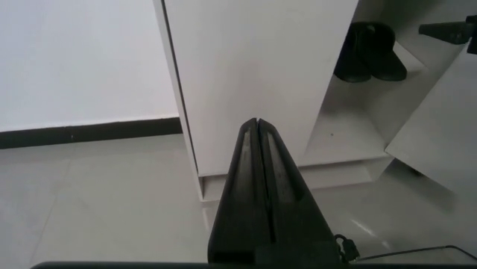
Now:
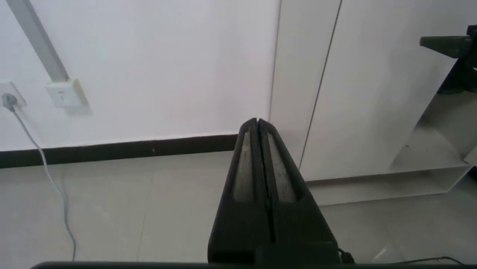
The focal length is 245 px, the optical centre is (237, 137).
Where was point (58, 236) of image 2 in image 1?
out of view
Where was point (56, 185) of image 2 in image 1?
out of view
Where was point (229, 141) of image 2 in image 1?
[153, 126]
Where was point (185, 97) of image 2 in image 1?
[86, 78]
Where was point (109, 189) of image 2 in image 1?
[16, 178]
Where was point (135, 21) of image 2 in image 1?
out of view
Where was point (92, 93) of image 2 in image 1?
out of view
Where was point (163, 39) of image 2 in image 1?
[34, 10]
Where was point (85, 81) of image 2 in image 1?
out of view
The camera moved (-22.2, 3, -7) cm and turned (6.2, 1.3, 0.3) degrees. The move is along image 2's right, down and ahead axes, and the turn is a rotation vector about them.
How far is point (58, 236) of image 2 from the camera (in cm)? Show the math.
In image 1: out of view, so can't triangulate
Estimated depth ≈ 56.4 cm
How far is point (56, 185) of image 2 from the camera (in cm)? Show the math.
In image 1: out of view, so can't triangulate
Estimated depth ≈ 63.8 cm
